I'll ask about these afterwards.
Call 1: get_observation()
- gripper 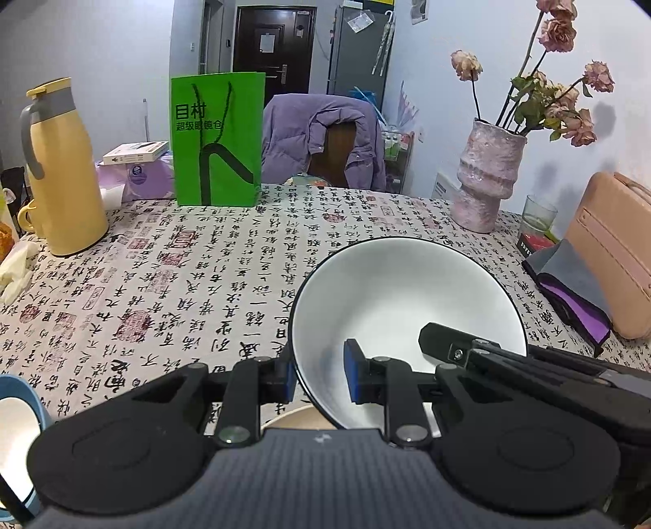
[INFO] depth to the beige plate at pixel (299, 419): 22.6 centimeters
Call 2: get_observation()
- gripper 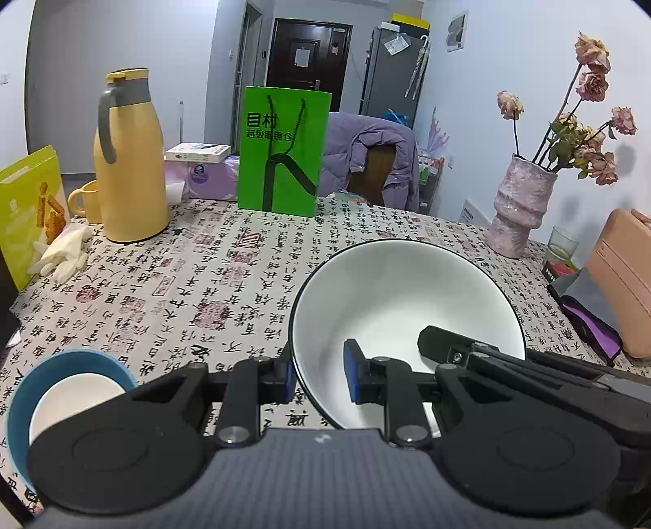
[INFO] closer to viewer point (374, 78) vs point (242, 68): Point (374, 78)
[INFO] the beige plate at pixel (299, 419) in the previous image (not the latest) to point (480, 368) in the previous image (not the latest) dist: 17.1 centimeters
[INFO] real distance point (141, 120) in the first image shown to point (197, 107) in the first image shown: 253.0 centimeters
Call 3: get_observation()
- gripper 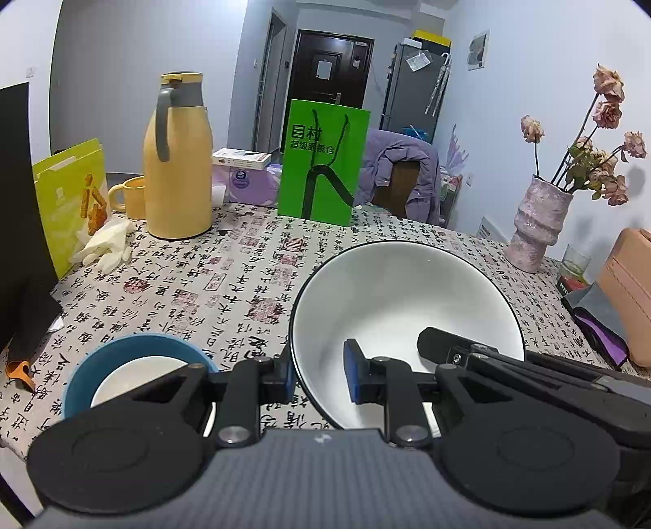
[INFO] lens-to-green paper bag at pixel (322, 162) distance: 64.6 centimeters
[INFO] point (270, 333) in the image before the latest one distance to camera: 37.4 centimeters
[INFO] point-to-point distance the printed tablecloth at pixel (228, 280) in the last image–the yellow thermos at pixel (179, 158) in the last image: 23.6 centimeters
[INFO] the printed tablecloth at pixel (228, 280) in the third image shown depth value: 46.7 centimeters
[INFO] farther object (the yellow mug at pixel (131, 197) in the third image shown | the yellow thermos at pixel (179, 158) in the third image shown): The yellow mug
